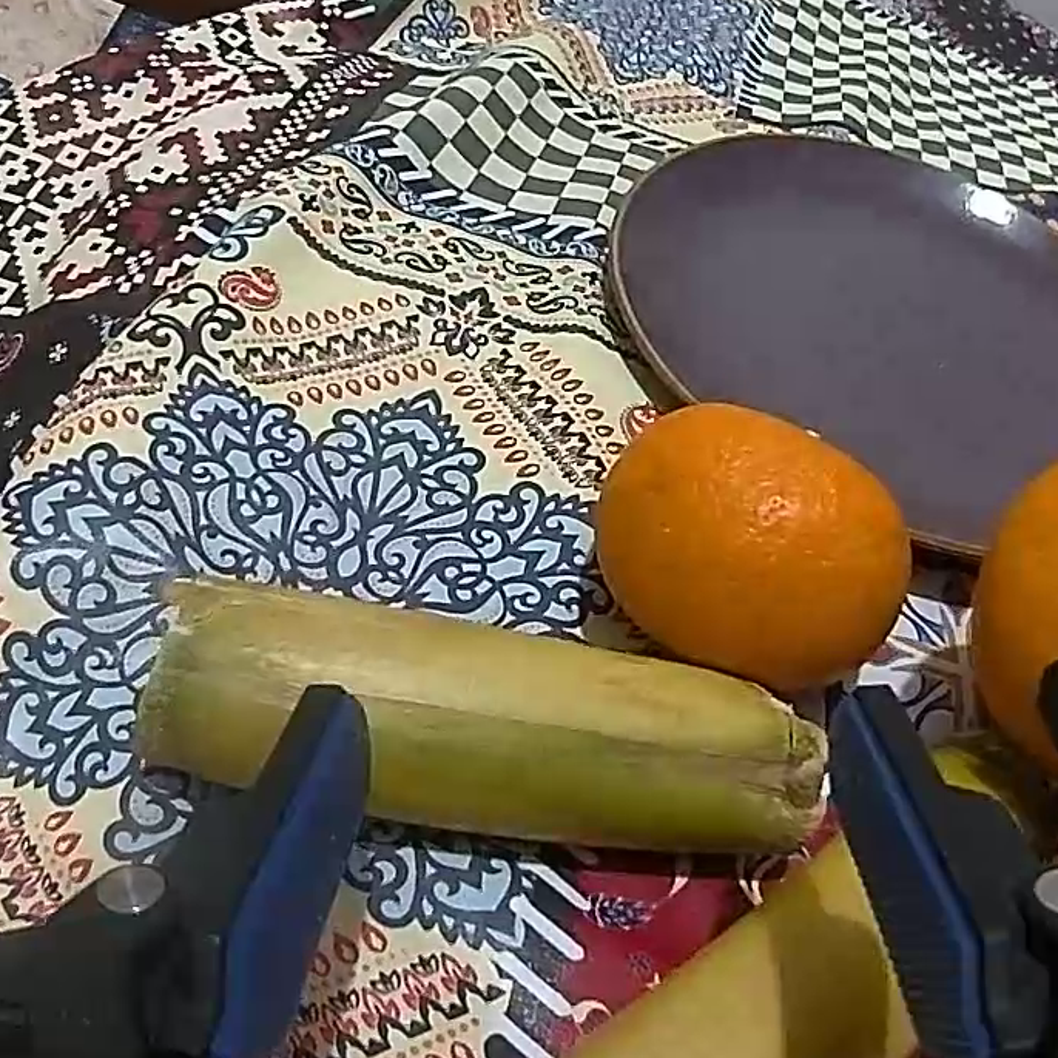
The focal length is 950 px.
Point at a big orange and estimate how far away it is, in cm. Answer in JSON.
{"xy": [751, 545], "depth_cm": 16.2}
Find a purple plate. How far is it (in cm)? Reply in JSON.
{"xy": [862, 293], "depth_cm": 30.0}
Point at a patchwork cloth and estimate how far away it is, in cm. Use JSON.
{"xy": [255, 293], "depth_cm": 22.7}
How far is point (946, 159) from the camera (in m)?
0.42
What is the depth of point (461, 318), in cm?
24.9
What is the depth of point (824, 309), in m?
0.29
